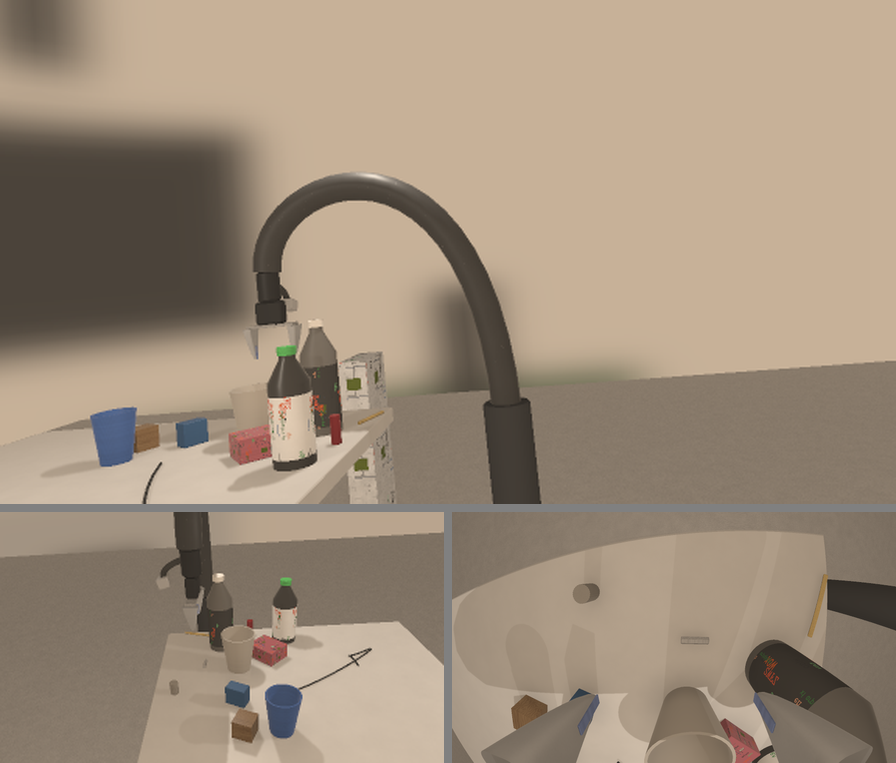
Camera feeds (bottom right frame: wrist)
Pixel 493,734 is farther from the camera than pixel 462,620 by 2.6 in.
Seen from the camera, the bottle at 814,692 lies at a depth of 5.0 in.
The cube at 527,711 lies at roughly 9.2 in from the camera.
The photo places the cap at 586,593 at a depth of 7.6 in.
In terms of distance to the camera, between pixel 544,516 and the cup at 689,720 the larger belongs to pixel 544,516.
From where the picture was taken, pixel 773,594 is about 8.8 in away.
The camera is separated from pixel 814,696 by 4.9 in.
